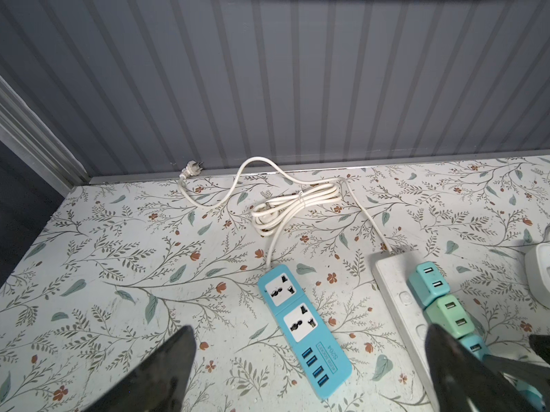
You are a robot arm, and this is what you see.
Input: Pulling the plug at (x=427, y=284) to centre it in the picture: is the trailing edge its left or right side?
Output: right
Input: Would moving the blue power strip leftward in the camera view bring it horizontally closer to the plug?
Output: no
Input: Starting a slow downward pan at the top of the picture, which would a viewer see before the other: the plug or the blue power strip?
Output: the plug
